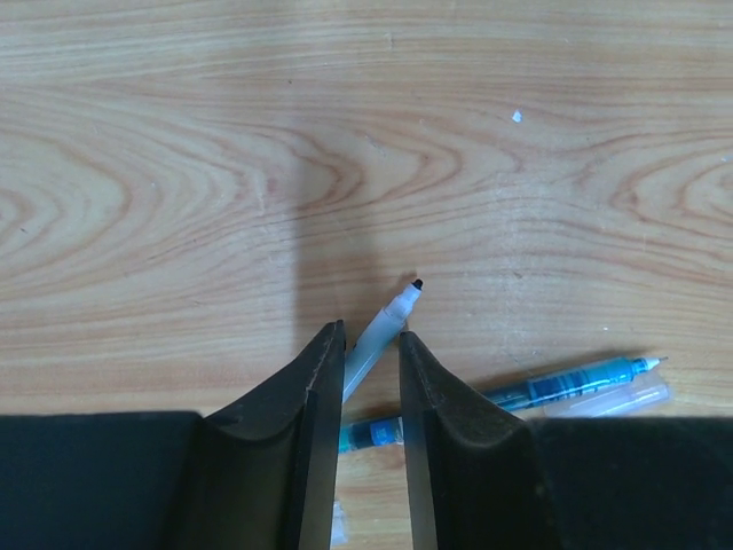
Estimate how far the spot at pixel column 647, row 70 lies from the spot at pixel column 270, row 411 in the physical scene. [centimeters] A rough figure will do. 13 cm.
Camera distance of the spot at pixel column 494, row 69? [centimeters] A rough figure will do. 12 cm.
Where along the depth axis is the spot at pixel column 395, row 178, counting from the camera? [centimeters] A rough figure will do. 13 cm.
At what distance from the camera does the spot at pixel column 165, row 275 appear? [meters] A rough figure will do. 0.14 m.
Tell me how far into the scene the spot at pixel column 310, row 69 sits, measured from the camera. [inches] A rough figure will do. 5 in.
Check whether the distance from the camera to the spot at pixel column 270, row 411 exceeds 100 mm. No.
